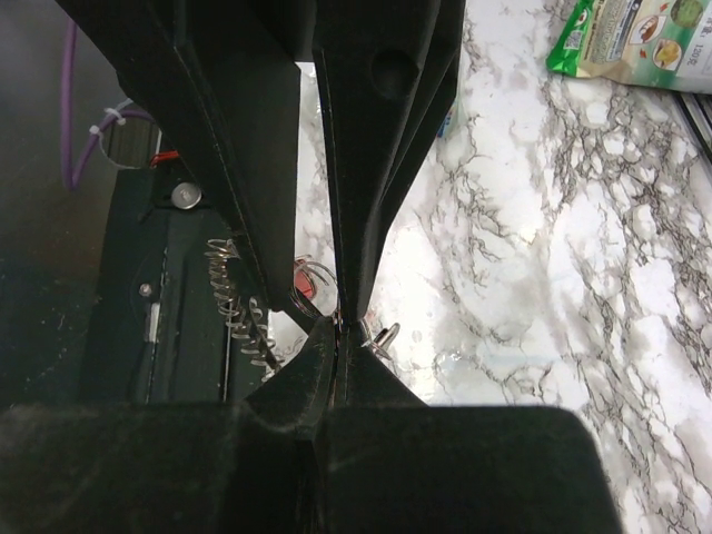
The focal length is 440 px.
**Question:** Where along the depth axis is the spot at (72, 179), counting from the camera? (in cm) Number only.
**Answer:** 44.7

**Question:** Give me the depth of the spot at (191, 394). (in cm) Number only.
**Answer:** 37.1

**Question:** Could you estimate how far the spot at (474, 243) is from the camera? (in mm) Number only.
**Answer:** 419

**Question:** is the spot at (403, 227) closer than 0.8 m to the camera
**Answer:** yes

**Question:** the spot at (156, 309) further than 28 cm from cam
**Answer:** yes

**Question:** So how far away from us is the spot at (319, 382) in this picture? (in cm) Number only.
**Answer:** 9.0

